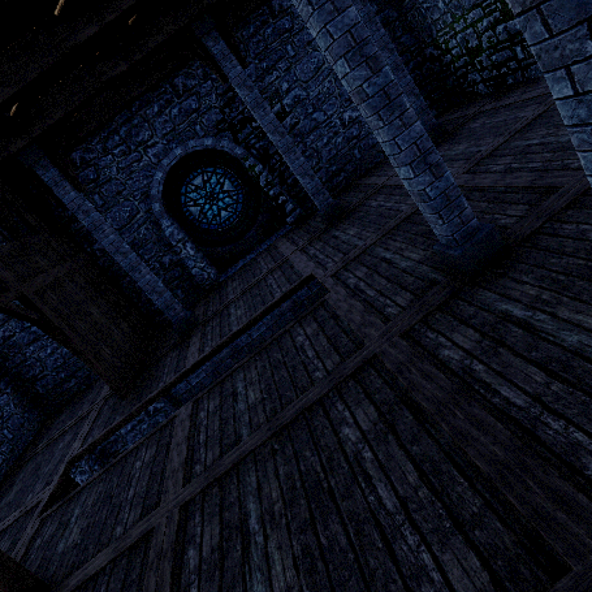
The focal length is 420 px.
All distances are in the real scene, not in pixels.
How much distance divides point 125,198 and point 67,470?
728 centimetres

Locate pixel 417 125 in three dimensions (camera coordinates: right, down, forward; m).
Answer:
(1.22, -1.73, 4.09)

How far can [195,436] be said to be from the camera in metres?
5.81

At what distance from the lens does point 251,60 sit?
11.6 metres

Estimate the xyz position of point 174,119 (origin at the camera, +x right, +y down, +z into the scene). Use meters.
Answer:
(-3.46, -5.09, 11.68)

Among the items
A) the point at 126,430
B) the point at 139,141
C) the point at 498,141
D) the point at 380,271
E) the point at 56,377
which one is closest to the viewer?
the point at 380,271

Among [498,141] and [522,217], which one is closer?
[522,217]

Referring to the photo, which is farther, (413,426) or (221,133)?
(221,133)

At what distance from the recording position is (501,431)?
289 centimetres

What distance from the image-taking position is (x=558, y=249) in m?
4.06

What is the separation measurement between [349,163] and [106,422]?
970 cm

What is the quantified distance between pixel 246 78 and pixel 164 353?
6.79 meters

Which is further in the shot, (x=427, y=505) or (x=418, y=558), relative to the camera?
(x=427, y=505)

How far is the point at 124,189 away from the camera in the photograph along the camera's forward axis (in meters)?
11.9

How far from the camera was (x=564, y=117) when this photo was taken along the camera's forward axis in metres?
2.11

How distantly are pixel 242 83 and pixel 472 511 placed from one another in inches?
367

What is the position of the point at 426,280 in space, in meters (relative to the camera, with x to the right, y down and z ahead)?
(1.64, -0.21, 5.23)

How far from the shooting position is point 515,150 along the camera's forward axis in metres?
6.74

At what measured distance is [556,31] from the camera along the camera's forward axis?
1.81 metres

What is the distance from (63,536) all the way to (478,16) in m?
13.3

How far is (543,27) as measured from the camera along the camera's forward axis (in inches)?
72.7

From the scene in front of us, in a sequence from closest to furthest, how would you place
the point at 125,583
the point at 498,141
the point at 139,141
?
1. the point at 125,583
2. the point at 498,141
3. the point at 139,141

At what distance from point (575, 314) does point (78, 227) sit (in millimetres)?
12357
